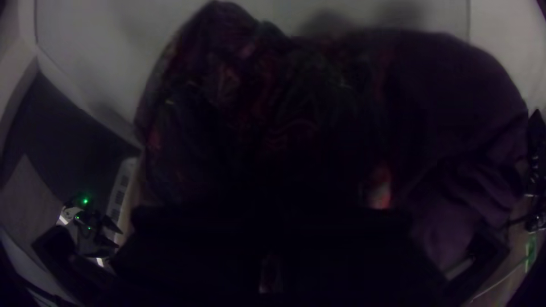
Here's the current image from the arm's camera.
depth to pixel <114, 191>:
99.7 centimeters
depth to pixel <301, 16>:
41.7 centimeters
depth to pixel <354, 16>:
38.5 centimeters
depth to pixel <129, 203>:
73.1 centimeters
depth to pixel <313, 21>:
42.1 centimeters
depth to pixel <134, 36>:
47.6 centimeters
